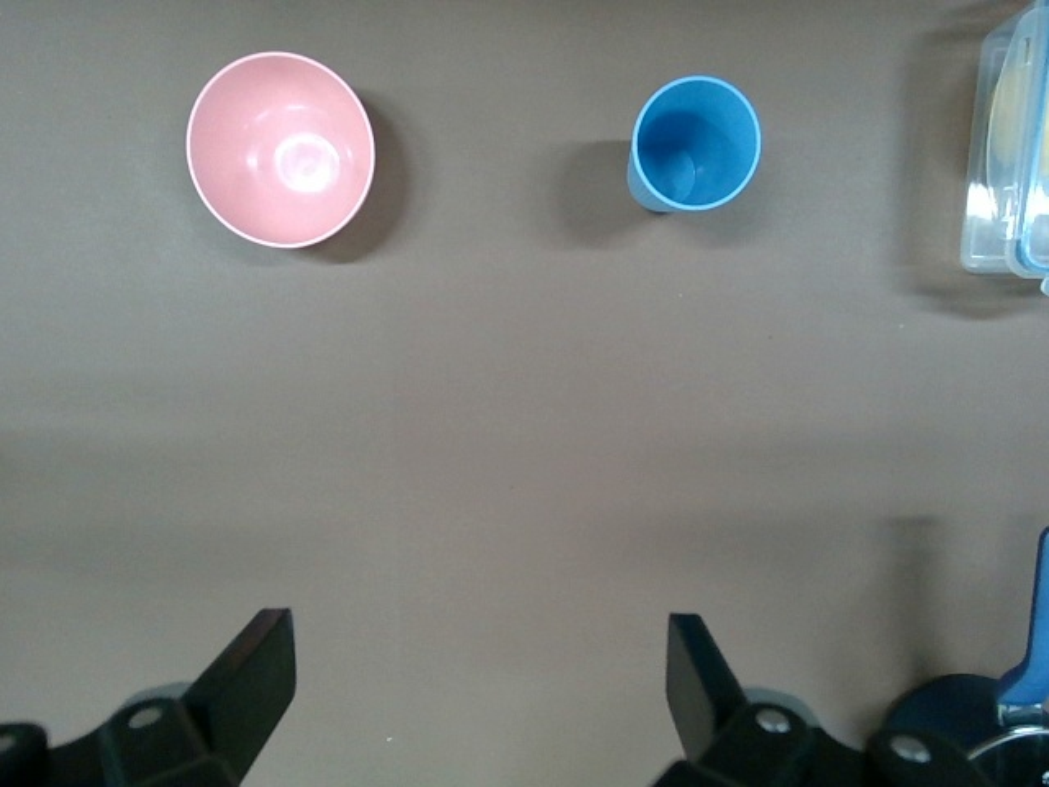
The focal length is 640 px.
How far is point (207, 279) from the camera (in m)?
0.518
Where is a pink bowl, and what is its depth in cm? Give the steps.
Location: (279, 135)
Endpoints: (281, 53), (281, 246)
Size in the image = 246 - 53 = 193 px
Real size ≈ 13.5 cm
Distance from the camera = focal length * real size / size in the image = 640 * 13.5 / 193 = 44.8 cm
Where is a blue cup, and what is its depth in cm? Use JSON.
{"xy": [697, 130], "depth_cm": 46.0}
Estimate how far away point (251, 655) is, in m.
0.127
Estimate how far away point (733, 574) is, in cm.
55.7
